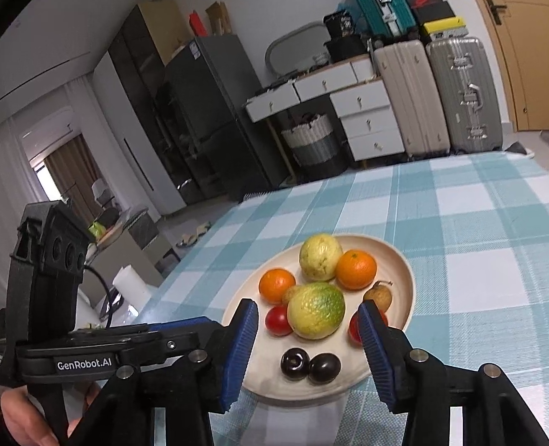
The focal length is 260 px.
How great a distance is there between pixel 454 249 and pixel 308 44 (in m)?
2.029

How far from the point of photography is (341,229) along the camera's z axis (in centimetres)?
36.9

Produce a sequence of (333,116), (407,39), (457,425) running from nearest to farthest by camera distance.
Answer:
(457,425)
(407,39)
(333,116)

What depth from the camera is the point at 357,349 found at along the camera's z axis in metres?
0.192

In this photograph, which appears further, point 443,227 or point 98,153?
point 98,153

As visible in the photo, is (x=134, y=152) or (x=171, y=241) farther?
(x=134, y=152)

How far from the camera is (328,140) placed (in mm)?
1773

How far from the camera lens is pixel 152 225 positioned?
5.607 ft

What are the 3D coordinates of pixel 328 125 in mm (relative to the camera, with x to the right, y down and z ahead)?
(374, -714, 1743)

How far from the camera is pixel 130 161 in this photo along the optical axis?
10.112ft

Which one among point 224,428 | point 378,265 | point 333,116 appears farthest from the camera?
point 333,116

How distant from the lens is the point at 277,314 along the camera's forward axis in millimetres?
239

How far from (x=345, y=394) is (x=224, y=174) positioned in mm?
2293

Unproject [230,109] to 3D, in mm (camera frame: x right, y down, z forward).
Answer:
(-360, -885, 1862)

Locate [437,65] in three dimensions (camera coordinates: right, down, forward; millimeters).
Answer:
(879, -939, 1047)

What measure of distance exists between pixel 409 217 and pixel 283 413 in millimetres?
283

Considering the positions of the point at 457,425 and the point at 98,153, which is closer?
the point at 457,425

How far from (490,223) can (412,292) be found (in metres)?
0.159

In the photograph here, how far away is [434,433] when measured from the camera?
3.7 centimetres

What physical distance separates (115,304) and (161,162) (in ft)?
7.904

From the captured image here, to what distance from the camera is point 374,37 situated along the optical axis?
1.181 metres

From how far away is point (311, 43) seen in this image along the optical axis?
1640 millimetres

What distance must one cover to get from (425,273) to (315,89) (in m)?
1.605
